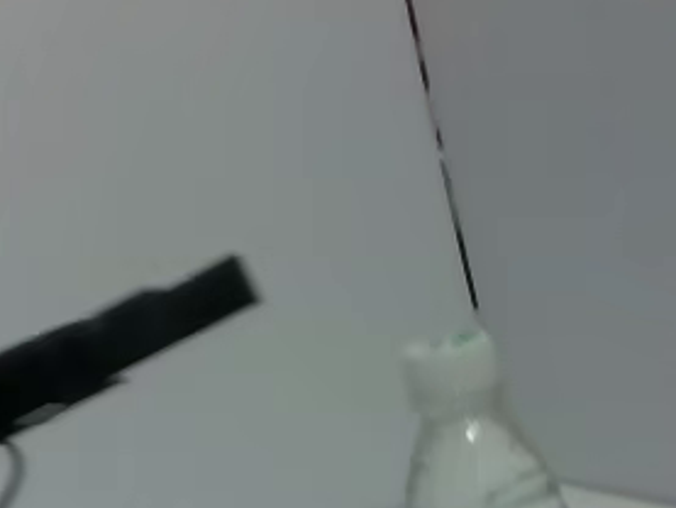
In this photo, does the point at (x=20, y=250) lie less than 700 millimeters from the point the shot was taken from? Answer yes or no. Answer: no
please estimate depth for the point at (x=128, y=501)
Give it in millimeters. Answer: 942 millimeters.
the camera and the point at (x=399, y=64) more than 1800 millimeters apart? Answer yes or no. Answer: no
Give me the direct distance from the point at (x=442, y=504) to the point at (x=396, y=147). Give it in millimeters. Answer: I'd say 545 millimeters.
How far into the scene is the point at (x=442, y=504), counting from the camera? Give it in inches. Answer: 19.5 inches from the camera.
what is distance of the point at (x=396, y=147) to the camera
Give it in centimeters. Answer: The point at (x=396, y=147) sits about 101.7 centimeters away.
